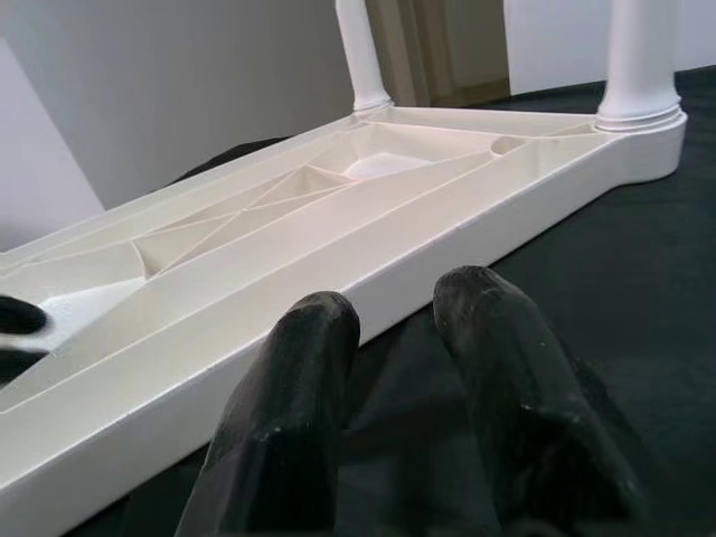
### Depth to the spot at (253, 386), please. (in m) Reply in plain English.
The camera is 0.066 meters from the spot at (253, 386).

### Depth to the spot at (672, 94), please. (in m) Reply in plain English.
The camera is 0.223 meters from the spot at (672, 94).

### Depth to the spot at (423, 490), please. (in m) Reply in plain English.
The camera is 0.122 meters from the spot at (423, 490).

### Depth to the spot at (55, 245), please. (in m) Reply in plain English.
The camera is 0.317 meters from the spot at (55, 245).

